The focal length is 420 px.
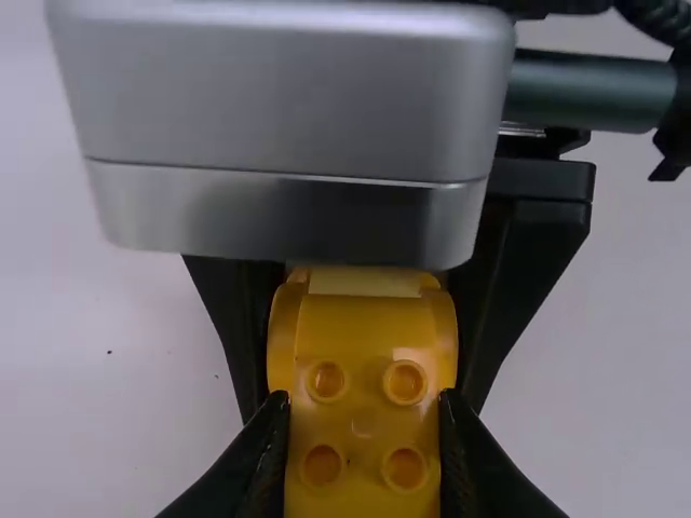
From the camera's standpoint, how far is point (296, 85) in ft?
0.16

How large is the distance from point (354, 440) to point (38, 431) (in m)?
0.12

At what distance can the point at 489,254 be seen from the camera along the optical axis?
0.10 metres

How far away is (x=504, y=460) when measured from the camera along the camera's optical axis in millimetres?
64

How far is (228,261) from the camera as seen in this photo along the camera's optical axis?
0.10m

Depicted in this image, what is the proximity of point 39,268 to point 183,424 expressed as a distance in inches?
3.33

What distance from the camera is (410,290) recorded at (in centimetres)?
10.2

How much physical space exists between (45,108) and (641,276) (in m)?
0.27

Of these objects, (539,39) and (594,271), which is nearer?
(594,271)

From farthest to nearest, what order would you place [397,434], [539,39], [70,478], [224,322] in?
[539,39] > [70,478] > [224,322] > [397,434]

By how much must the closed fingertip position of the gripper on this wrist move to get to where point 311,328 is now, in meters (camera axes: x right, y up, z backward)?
(-0.010, 0.020, 0.000)

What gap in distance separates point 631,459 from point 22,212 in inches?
9.67

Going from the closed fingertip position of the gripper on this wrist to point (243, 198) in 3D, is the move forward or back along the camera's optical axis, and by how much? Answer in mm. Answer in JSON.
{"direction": "back", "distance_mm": 40}

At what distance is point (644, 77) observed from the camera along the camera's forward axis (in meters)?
0.06

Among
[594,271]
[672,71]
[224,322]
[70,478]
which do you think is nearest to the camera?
[672,71]

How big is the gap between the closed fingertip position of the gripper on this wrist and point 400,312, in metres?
0.03

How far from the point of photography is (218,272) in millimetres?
106

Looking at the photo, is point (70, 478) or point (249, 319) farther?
point (70, 478)

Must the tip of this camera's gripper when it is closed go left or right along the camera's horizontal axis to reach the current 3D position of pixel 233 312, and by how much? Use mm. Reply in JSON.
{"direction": "left", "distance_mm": 32}

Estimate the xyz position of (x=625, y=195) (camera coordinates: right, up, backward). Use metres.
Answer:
(0.116, 0.029, -0.179)

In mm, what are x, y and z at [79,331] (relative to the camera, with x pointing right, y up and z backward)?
(-100, -25, -152)

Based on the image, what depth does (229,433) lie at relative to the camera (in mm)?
141

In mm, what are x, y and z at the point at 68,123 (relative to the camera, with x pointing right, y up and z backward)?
(-128, 62, -186)

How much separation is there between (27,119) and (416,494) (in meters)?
0.22

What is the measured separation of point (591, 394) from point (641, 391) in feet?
0.06

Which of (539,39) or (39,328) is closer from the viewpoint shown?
(39,328)

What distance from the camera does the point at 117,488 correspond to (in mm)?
133
